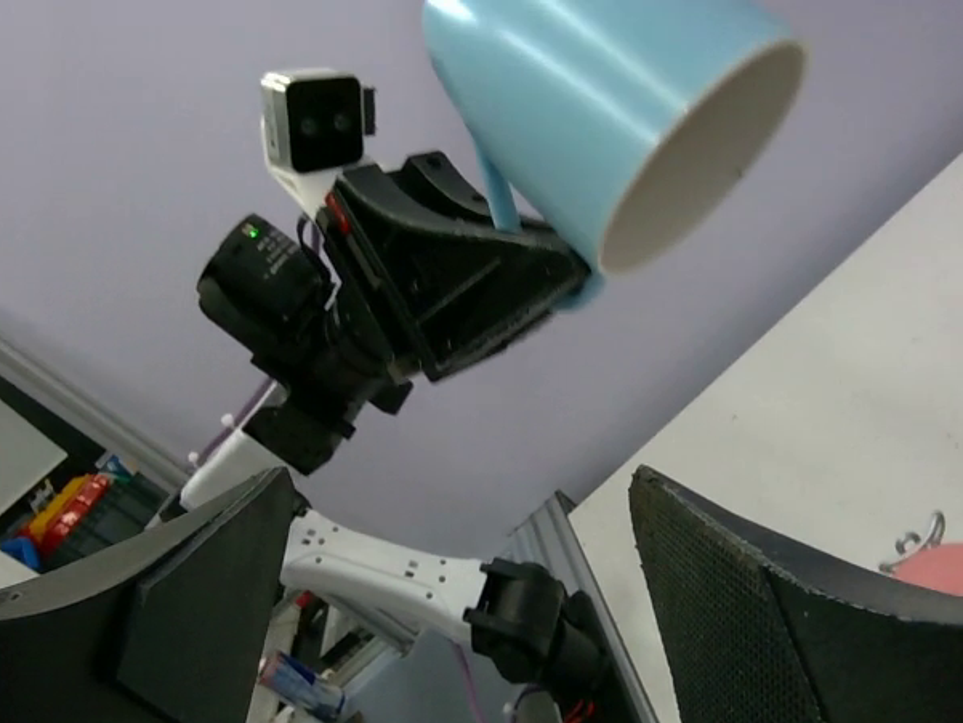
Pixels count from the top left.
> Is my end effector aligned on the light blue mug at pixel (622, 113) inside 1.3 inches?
No
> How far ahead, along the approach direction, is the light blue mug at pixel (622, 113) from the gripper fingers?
78 millimeters
